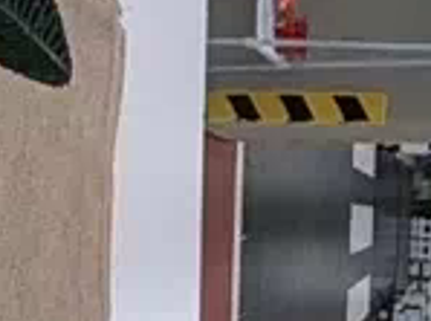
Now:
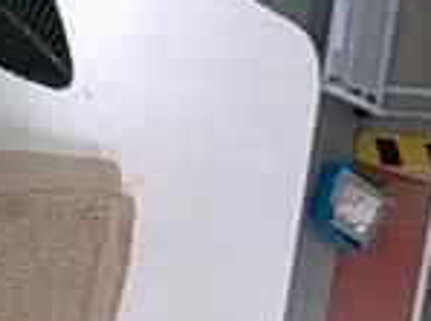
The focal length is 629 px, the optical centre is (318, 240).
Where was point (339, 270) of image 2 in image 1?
hidden
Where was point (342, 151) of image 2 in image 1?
hidden
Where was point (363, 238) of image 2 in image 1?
hidden
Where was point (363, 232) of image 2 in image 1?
hidden
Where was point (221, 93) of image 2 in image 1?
out of view
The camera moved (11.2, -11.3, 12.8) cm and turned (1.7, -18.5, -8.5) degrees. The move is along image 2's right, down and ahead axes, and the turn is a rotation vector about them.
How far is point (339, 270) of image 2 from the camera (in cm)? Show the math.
Same point in image 1: hidden, so can't triangulate
Depth ≈ 234.0 cm
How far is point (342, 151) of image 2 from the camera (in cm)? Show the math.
Same point in image 1: hidden, so can't triangulate
Depth ≈ 207.0 cm
